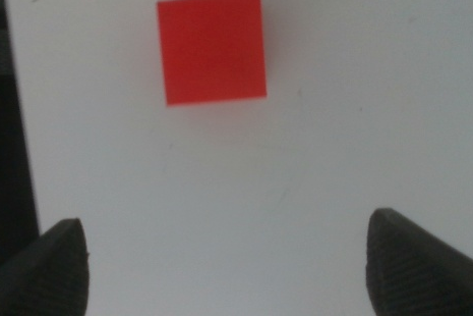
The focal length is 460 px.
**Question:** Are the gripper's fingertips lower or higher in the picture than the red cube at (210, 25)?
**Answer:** lower

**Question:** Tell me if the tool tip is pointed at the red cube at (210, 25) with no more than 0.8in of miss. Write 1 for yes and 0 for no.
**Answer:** 0

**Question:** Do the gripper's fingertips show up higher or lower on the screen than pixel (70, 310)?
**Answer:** higher

